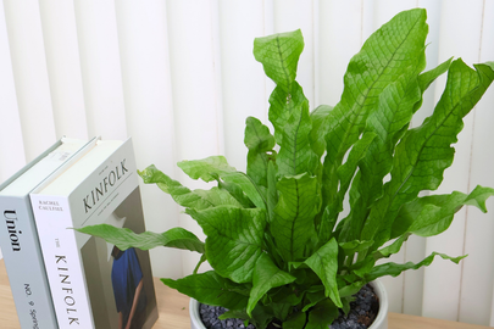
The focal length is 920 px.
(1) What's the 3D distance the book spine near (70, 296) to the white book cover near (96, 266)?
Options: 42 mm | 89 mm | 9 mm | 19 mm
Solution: 42 mm
